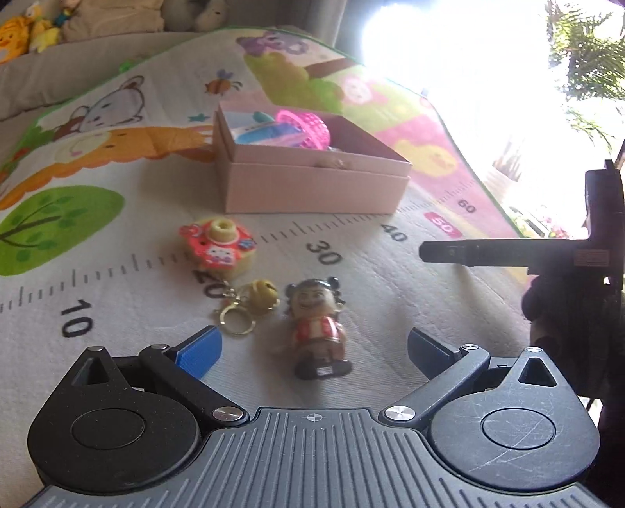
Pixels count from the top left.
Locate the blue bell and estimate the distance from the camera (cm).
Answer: blue bell not found
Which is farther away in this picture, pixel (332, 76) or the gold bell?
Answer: pixel (332, 76)
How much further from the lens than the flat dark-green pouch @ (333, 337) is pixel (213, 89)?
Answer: not found
